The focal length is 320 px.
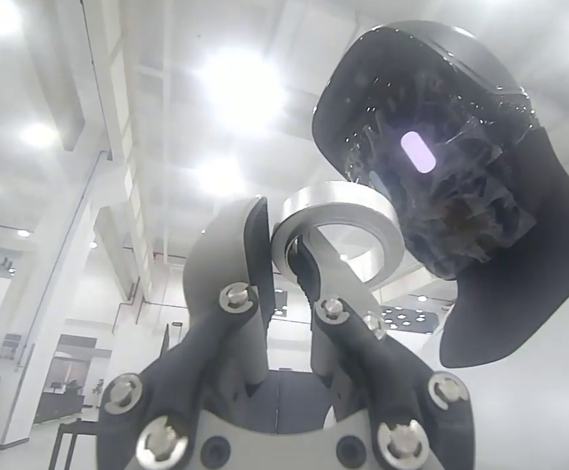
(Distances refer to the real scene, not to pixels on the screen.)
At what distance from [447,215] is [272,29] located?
526.7 centimetres

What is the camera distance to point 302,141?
6.193 meters

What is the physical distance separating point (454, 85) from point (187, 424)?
0.266 m

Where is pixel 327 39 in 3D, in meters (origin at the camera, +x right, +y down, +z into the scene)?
(0.630, -2.840, 4.563)

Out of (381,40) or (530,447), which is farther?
(381,40)

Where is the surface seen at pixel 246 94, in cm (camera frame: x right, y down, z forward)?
(-66.6, -245.8, 558.7)

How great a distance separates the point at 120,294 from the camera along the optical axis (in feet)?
24.158

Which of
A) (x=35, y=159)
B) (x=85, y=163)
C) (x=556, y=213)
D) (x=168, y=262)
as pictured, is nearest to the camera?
(x=556, y=213)

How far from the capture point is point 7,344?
16.349ft

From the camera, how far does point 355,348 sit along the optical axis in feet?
0.269

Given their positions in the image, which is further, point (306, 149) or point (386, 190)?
point (306, 149)

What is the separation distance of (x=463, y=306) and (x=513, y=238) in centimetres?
6.6

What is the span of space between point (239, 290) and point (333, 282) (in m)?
0.031

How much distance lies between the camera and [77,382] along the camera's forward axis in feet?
20.556

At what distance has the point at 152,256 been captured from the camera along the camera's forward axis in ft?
27.112

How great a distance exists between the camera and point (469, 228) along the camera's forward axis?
23.9 centimetres

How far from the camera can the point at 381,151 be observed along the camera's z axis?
274 millimetres
